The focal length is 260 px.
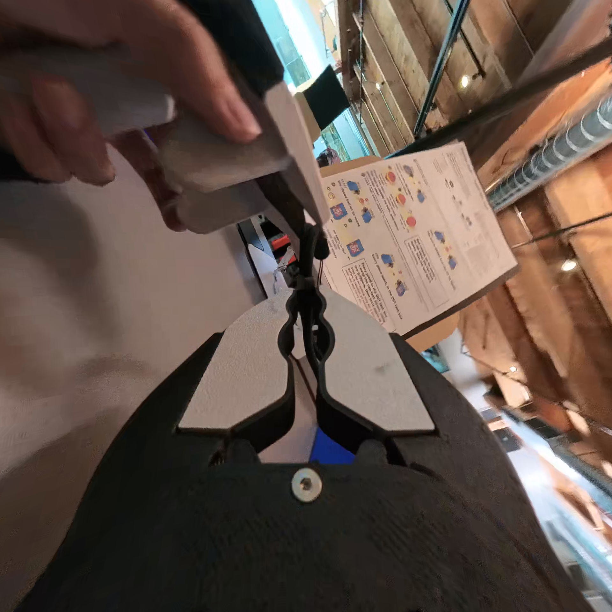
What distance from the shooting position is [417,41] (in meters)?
3.939

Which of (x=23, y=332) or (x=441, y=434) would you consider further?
(x=23, y=332)

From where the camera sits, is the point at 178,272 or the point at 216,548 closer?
the point at 216,548

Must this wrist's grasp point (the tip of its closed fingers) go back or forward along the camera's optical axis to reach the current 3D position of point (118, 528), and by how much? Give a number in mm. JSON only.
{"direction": "back", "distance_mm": 100}

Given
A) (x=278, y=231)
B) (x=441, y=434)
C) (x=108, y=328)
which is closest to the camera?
(x=441, y=434)

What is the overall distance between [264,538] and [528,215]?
4916mm

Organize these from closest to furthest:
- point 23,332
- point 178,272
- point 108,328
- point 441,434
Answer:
point 441,434 → point 23,332 → point 108,328 → point 178,272

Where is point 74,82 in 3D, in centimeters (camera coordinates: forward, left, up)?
(9.7, 8.7, 8.4)

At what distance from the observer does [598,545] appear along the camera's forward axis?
4.436 metres

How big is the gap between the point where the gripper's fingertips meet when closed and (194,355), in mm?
74

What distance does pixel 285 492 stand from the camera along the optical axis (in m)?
0.049

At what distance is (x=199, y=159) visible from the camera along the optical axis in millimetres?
96

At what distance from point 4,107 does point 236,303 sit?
23.9cm

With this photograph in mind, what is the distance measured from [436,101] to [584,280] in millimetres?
3350

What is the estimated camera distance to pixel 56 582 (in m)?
0.041

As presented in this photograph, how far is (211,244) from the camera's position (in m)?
0.326

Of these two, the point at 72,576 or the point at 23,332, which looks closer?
the point at 72,576

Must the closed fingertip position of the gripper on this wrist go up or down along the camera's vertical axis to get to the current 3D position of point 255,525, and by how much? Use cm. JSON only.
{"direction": "down", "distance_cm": 4.6}

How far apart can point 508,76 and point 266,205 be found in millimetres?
4053

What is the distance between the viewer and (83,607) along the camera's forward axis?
3.7cm

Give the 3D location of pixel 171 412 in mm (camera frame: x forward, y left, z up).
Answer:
(67, 35, -28)

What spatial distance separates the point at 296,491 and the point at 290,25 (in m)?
7.306

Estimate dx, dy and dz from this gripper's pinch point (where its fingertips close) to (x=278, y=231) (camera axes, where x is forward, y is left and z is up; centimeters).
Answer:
(76.8, 9.9, 25.7)

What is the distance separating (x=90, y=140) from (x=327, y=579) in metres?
0.154

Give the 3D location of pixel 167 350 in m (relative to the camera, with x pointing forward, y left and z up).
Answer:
(0.184, 0.099, -0.032)

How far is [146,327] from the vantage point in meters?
0.175

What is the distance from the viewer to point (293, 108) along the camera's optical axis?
0.101 metres
